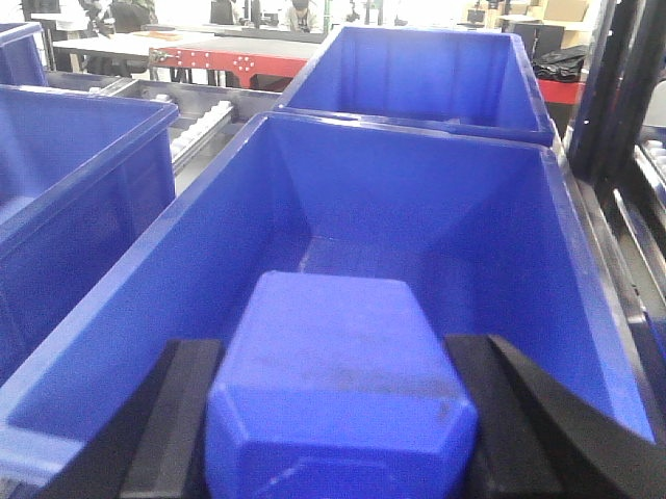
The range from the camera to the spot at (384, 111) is 108.2 cm.
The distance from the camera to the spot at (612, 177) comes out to 87.2 cm.
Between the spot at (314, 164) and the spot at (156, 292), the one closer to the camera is the spot at (156, 292).
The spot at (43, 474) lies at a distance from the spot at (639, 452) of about 27.3 cm.
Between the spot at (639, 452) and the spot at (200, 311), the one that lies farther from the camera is the spot at (200, 311).
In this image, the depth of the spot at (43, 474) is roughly 25.3 cm.
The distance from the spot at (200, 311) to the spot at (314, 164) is 24.9 cm.
